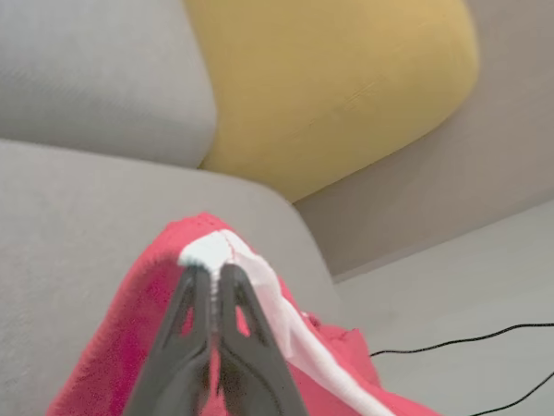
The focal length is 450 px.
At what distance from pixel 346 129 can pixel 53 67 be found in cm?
43.3

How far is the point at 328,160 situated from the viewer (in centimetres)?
79.9

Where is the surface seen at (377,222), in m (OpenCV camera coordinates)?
(0.196, 0.030, 0.938)

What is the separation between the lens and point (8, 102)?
1.287ft

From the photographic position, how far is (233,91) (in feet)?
2.398

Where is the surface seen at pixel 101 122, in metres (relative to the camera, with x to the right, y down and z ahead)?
(-0.194, -0.095, 0.485)

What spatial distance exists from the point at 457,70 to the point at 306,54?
0.232 m

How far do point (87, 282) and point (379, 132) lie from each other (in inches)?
22.84

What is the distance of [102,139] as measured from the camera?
0.498m

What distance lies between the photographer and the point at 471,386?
1.036 m

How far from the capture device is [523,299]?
0.997m

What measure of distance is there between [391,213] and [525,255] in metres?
0.314

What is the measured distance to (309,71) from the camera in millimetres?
676

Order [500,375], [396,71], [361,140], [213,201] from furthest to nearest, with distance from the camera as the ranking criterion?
[500,375], [361,140], [396,71], [213,201]

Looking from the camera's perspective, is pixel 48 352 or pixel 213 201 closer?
pixel 48 352

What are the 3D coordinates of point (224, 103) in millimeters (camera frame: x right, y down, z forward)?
(-85, -168, 736)

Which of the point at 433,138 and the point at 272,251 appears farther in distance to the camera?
the point at 433,138

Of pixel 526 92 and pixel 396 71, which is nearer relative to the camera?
pixel 396 71

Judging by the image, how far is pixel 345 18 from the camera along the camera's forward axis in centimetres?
65.5

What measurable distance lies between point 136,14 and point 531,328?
958 millimetres

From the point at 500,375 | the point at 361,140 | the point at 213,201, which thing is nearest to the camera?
the point at 213,201

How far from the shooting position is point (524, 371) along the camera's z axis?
38.98 inches

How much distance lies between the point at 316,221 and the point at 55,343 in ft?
2.535
